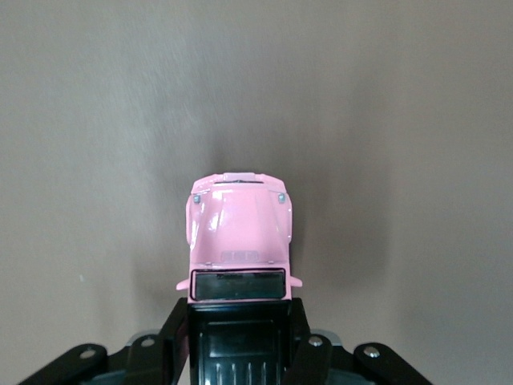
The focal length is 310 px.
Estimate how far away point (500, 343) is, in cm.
20.0
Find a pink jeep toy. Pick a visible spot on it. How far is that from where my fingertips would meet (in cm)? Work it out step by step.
Where the fingertips would meet: pixel (239, 313), depth: about 16.4 cm
Pink jeep toy: pixel (239, 212), depth: about 14.1 cm
Ahead = object depth - fingertip depth = 14.1 - 16.4 = -2.3 cm
Right of the fingertips: about 0.1 cm
Down from the fingertips: about -5.5 cm
Total distance = sqrt(ahead^2 + right^2 + down^2) = sqrt((-2.3)^2 + 0.1^2 + (-5.5)^2) = 6.0 cm
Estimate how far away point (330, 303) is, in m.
0.185
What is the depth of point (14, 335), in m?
0.168
